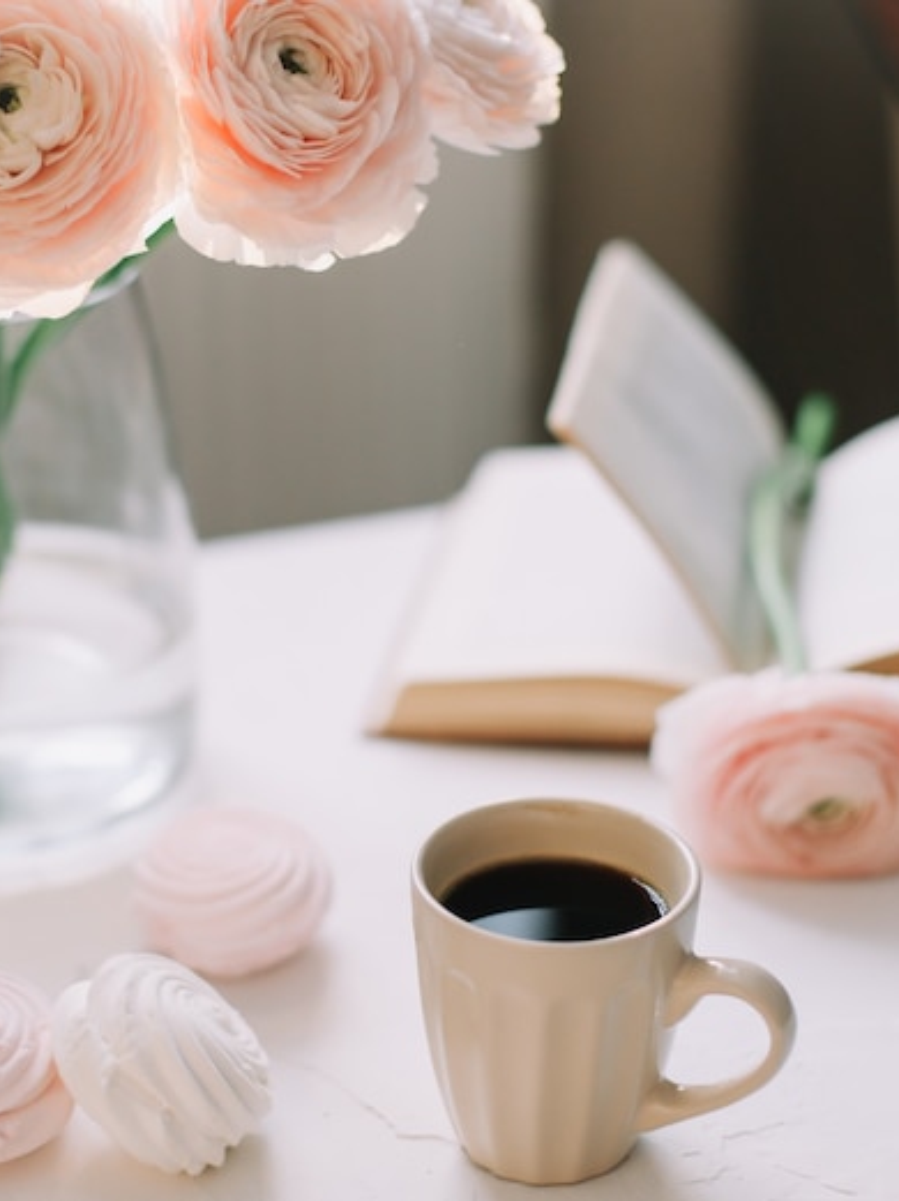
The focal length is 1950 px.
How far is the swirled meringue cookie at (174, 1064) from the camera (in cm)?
65.8
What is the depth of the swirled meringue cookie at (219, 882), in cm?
77.1
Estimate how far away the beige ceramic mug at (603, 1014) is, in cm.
64.7
